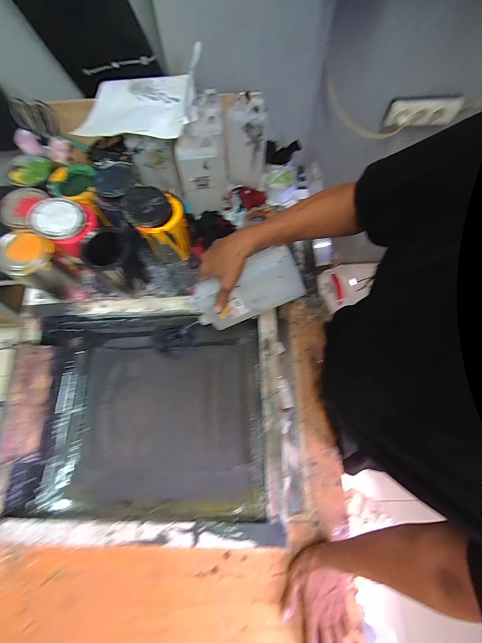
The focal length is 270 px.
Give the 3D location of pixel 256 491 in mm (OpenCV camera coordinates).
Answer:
(30, 322, 516)

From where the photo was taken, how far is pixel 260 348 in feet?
1.88

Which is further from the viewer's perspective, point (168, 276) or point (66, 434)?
point (168, 276)

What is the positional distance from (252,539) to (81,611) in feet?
1.12

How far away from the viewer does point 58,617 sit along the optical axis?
0.48m

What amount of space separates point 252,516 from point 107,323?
49.9 centimetres

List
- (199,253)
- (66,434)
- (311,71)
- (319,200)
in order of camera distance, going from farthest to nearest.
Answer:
(311,71) > (199,253) > (66,434) > (319,200)

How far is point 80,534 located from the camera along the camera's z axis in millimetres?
483

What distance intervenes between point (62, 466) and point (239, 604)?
0.42 metres

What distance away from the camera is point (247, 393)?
57.2 centimetres

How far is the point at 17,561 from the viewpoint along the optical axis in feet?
1.69

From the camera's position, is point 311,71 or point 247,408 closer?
point 247,408

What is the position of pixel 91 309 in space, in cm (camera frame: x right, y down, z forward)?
(-34.2, -2.8, 62.2)

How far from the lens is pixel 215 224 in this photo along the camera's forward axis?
71.1 cm

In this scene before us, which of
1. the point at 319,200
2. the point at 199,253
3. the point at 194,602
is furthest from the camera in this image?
the point at 199,253

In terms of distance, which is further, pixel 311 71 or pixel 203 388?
pixel 311 71

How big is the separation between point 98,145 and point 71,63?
7.82 inches

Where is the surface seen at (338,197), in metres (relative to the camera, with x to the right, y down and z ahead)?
(0.155, -0.199, 0.435)

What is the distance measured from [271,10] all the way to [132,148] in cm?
41.5

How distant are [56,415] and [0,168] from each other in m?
0.86

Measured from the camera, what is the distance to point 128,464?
1.786 ft

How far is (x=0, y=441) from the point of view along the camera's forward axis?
20.51 inches

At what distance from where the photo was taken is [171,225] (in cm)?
59.4
